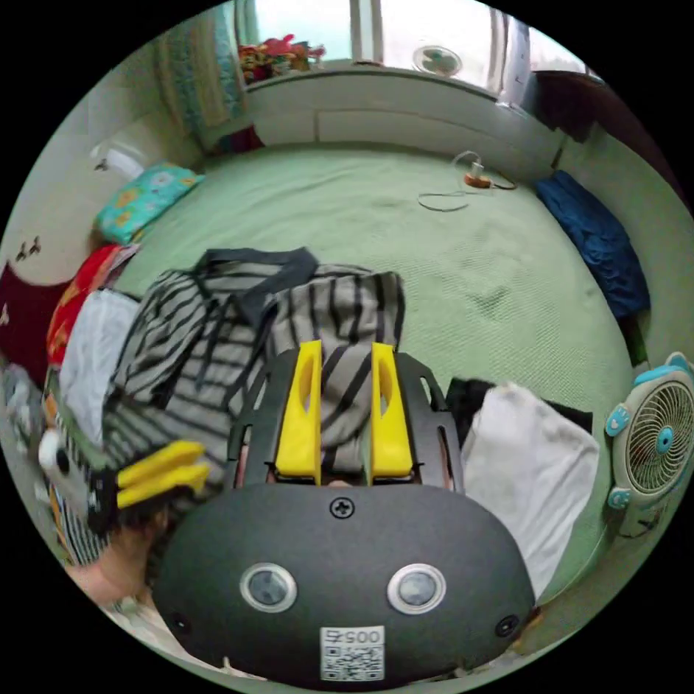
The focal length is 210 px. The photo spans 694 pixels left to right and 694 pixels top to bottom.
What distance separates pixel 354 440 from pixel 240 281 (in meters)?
0.353

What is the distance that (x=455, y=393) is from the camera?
9.27 inches

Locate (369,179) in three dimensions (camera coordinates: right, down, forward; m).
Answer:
(0.078, -0.602, 0.594)

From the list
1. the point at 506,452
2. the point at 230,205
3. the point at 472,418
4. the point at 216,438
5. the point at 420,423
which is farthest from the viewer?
the point at 230,205

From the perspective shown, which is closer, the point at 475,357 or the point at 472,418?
the point at 472,418

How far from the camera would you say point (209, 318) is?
0.340 meters

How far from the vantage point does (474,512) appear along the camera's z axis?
3.9 centimetres

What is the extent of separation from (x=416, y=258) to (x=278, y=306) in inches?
11.41

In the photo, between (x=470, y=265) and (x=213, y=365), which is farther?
(x=470, y=265)

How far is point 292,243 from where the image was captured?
42.9 cm

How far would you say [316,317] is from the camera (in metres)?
0.314

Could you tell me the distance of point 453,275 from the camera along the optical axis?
36.8 cm

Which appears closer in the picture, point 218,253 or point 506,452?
point 506,452

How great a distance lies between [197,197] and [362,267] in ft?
3.194

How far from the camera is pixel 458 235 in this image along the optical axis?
1.419ft

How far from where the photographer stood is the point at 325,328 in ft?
1.000

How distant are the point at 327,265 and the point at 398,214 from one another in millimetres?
285

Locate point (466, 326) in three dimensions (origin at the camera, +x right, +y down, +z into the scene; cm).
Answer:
(20.4, -3.7, 31.5)

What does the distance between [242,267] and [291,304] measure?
167mm

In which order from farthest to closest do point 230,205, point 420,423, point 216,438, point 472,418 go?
point 230,205
point 216,438
point 472,418
point 420,423

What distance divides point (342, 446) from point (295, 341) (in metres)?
0.155

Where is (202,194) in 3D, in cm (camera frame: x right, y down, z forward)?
(-68.9, -73.1, 67.5)

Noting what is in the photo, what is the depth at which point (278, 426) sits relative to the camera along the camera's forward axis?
7.0 centimetres
